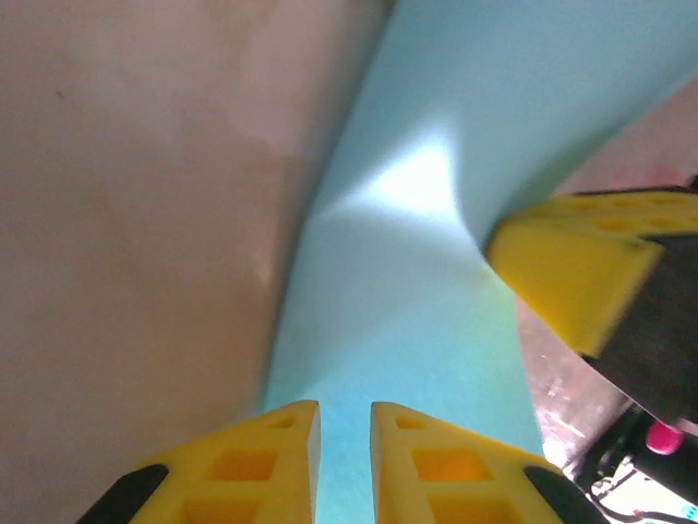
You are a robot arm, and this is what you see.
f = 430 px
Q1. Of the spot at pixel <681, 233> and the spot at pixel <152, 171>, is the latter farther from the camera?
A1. no

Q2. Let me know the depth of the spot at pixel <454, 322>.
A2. 131 mm

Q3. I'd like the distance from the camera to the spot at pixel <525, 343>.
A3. 181 mm

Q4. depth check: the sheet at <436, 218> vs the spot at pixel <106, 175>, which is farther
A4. the sheet at <436, 218>

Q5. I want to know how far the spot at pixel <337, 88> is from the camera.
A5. 80 mm

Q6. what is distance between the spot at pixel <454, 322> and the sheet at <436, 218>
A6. 37 mm

